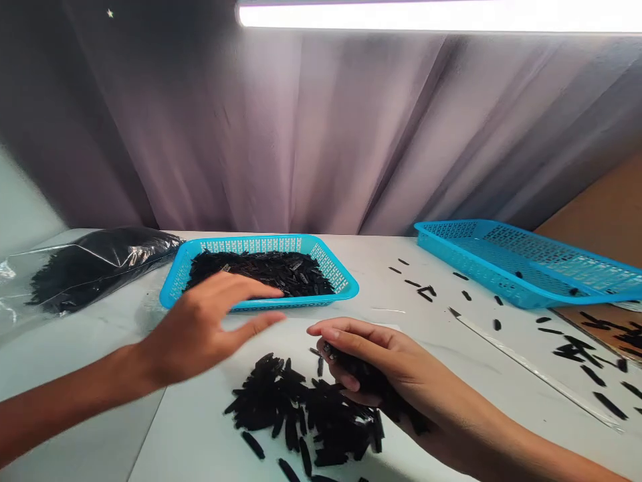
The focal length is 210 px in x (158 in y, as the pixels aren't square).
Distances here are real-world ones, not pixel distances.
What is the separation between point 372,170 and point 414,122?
0.114 m

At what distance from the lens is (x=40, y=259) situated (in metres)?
0.243

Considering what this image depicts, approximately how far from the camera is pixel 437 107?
16.32 inches

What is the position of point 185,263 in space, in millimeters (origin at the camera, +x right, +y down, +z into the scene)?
(-237, 57, 326)

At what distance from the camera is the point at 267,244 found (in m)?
0.430

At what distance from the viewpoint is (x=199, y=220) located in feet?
1.704

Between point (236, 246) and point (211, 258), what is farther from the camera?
point (236, 246)

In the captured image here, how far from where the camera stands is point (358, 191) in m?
0.498

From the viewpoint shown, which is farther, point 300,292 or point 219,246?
point 219,246

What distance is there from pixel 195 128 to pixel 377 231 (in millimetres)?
532

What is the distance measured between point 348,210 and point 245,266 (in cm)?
31.2

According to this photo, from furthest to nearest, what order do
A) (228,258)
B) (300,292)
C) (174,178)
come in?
(174,178)
(228,258)
(300,292)

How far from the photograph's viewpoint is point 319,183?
0.504 m

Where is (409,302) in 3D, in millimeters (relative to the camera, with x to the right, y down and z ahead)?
(135, 132, 405)

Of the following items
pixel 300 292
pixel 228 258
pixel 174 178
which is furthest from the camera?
pixel 174 178

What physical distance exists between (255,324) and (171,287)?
18.2cm

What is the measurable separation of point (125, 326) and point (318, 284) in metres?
0.304

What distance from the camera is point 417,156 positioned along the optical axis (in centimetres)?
47.1

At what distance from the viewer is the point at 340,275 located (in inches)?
14.37

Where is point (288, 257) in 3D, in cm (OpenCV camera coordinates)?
(-6.5, 4.4, 42.4)

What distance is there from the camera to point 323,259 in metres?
0.412

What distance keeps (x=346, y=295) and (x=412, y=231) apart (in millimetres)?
369
